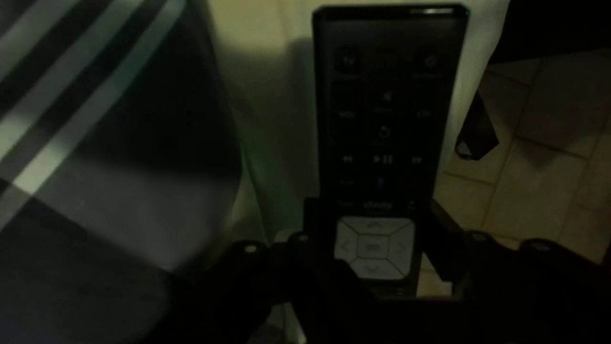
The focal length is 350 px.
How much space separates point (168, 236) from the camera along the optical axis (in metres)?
0.12

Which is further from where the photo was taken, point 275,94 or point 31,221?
point 275,94

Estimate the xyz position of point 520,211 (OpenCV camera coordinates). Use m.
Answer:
(0.694, 0.122, 1.143)

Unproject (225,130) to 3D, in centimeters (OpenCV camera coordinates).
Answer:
(-3.4, -1.8, 14.6)

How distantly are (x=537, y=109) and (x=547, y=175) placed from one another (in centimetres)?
22.6

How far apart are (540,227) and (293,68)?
4.191 feet

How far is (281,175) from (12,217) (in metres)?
0.13

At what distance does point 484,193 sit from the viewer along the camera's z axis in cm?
109.7

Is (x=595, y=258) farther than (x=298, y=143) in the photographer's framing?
Yes

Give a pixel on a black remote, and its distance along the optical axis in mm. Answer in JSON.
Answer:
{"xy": [382, 143], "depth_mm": 130}

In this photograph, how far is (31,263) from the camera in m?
0.10

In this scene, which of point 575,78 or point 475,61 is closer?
point 475,61

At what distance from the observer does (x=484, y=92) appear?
3.279 feet

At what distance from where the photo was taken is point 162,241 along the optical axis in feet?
0.40

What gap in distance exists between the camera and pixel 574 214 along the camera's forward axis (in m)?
1.19

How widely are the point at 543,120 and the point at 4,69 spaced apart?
126.9 cm

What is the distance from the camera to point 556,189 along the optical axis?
1.15 meters

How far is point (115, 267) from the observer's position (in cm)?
11.3
